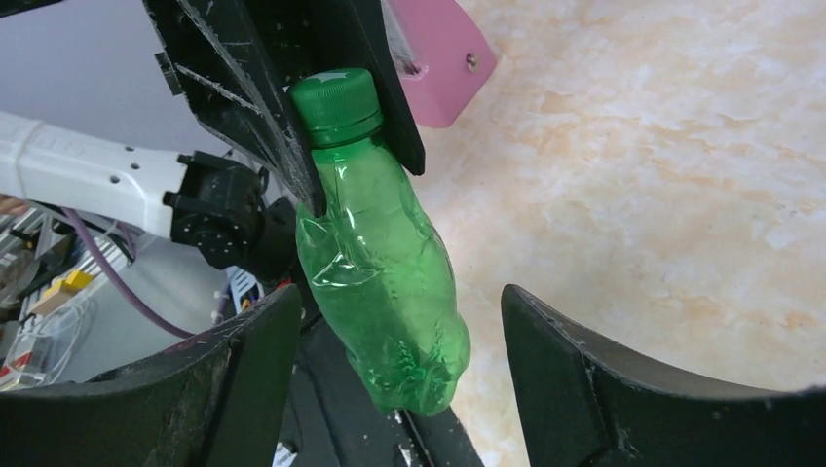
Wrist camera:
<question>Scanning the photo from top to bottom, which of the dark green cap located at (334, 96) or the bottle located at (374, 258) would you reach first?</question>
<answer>the dark green cap</answer>
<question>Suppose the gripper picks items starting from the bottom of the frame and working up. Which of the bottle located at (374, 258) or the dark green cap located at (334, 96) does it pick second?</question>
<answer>the dark green cap</answer>
